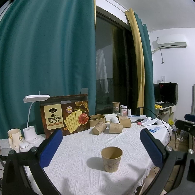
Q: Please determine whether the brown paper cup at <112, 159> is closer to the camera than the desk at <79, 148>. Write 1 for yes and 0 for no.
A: 1
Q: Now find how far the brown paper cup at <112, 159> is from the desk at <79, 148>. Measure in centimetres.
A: 23.7 cm.
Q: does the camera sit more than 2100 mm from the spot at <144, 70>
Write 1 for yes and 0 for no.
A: 0
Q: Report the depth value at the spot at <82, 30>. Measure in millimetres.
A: 618 mm.
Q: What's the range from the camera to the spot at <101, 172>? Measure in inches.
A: 9.9 in.
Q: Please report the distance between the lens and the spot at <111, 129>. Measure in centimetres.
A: 54.7 cm.
